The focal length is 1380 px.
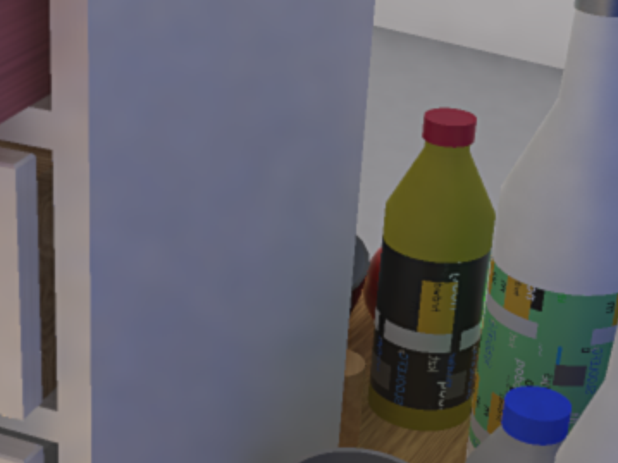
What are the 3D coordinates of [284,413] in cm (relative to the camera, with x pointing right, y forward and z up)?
(-1.1, 64.6, -8.6)

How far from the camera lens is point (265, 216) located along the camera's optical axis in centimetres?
56.3

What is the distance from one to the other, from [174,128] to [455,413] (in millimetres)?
439

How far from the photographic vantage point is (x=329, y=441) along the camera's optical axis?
73.9cm

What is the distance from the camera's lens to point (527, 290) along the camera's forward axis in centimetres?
69.7

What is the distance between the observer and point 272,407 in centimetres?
62.5

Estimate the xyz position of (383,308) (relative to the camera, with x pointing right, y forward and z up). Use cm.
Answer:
(4.4, 83.0, -4.6)

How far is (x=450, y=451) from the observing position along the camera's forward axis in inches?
32.52

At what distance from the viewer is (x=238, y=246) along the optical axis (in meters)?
0.54

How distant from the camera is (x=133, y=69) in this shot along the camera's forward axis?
415 mm

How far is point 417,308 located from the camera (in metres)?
0.81

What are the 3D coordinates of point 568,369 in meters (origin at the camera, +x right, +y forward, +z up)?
(0.131, 0.707, -0.069)

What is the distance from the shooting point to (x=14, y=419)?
1.466 ft
